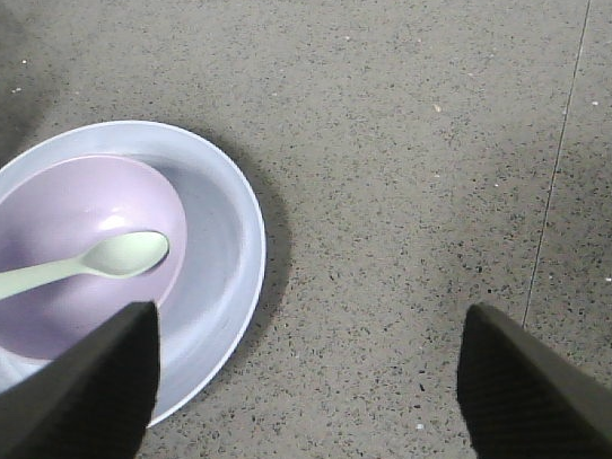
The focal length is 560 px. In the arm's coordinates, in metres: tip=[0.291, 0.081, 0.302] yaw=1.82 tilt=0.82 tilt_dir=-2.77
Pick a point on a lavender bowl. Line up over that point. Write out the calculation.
Lavender bowl: at (84, 200)
Where the gripper would land: (354, 422)
Error right in the picture ≈ -0.183 m
Error up in the picture ≈ 0.143 m
Picture right, in the arm's axes = (cos(yaw), sin(yaw)) = (cos(1.82), sin(1.82)) = (-0.247, 0.969)
Picture up, in the arm's axes = (-sin(yaw), cos(yaw)) = (-0.969, -0.247)
Move = error right · picture right + error up · picture up = -0.183 · (-0.247, 0.969) + 0.143 · (-0.969, -0.247) = (-0.093, -0.213) m
Goal = tip + move = (0.291, 0.081) + (-0.093, -0.213) = (0.198, -0.132) m
Length of the move = √((-0.093)² + (-0.213)²) = 0.232 m
Lined up before moving (within 0.02 m)? 0.232 ≥ 0.02, so no
